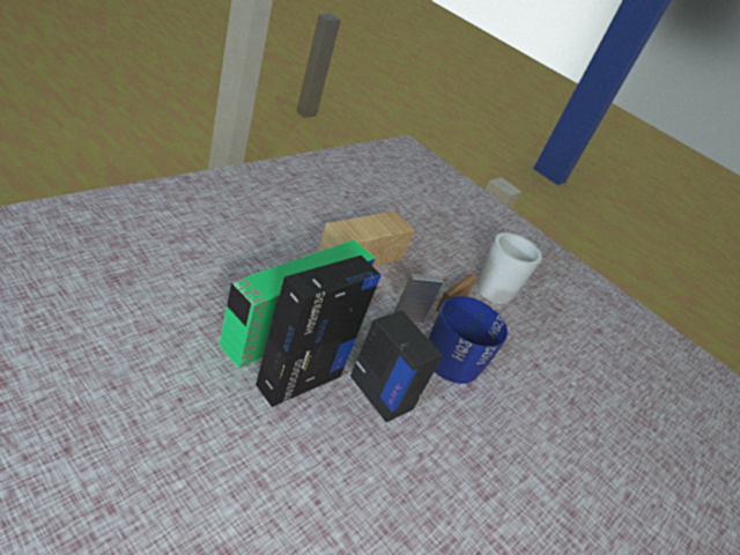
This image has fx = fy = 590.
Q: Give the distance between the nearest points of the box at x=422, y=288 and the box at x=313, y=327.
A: 9.3 cm.
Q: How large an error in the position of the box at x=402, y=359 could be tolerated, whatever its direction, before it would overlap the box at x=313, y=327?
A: 0.8 cm.
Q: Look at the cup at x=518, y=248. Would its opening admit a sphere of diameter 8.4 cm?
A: Nope.
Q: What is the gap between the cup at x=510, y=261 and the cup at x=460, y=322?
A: 8.0 cm.
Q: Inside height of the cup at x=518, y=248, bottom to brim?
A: 6.0 cm.
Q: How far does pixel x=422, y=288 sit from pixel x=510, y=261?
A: 11.2 cm.
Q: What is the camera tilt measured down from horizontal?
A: 37 degrees.
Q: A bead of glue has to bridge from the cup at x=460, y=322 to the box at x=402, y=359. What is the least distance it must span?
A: 4.4 cm.
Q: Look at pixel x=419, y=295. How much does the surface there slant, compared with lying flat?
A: 90 degrees.
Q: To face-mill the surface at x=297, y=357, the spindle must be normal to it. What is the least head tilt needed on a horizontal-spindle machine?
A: 0 degrees.
